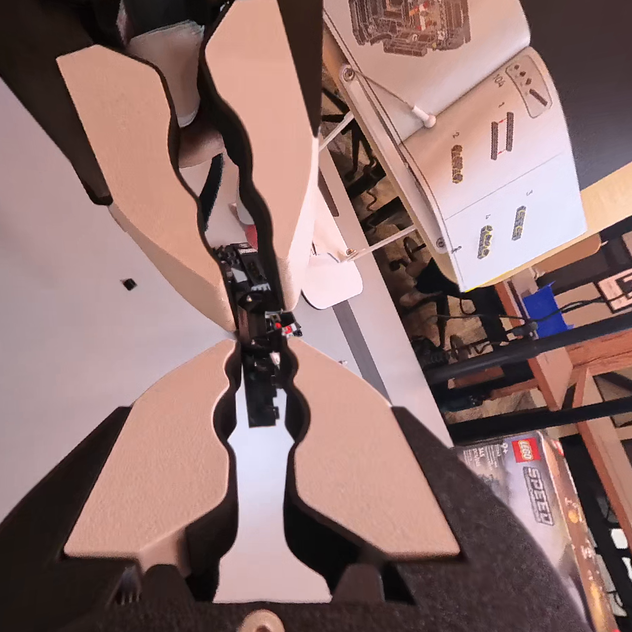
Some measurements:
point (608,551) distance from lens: 1.735 m.
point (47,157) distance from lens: 0.295 m.
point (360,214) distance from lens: 2.650 m.
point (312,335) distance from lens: 0.480 m.
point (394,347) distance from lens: 0.644 m.
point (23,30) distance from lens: 0.108 m.
